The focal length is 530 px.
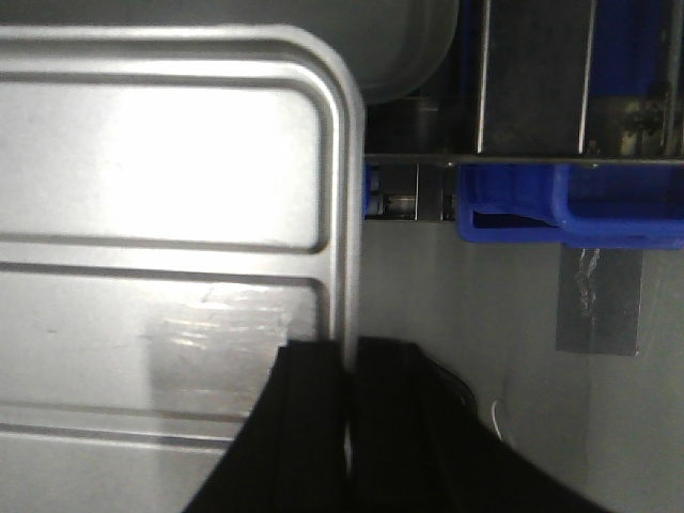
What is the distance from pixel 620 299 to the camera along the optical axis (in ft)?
3.130

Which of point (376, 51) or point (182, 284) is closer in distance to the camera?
point (182, 284)

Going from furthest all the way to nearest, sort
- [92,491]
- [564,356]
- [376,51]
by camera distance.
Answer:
1. [564,356]
2. [376,51]
3. [92,491]

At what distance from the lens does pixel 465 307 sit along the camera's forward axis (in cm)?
96.5

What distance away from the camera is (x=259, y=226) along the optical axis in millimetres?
121

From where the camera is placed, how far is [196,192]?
12.1cm

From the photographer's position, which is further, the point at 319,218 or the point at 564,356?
the point at 564,356

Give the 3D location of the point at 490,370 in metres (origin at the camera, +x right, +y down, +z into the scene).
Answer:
(0.274, 0.243, 0.972)

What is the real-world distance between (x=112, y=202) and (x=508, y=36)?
16.5cm

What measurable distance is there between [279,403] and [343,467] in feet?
0.060

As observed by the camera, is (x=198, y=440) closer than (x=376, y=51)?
Yes

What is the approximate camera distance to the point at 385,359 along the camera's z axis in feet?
0.349

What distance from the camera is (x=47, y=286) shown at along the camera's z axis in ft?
0.424

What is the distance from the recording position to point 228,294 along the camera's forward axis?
4.90 inches

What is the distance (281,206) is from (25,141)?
6.3 centimetres

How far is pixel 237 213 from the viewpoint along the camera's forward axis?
4.75 inches

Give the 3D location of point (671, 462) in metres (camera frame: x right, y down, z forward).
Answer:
(0.575, 0.390, 0.921)

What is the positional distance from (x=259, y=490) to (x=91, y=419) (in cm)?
8.5

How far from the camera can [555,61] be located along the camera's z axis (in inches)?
8.40

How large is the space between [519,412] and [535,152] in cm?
85.1

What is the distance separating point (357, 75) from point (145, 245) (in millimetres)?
130

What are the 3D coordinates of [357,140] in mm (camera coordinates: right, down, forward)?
(4, -22, 120)

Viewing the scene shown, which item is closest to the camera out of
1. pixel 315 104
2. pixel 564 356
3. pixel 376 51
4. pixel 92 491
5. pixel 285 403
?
pixel 285 403
